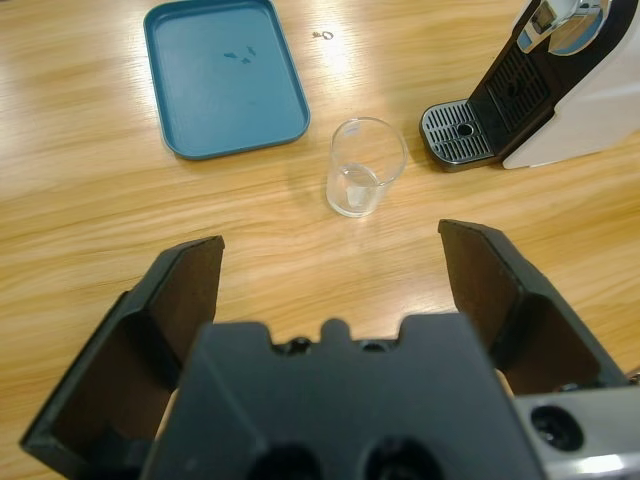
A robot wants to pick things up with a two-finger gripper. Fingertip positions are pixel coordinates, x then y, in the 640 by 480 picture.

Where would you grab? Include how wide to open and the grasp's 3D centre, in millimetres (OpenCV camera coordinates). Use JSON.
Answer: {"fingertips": [[323, 148], [404, 181]], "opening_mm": 90, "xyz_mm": [38, -96, 302]}

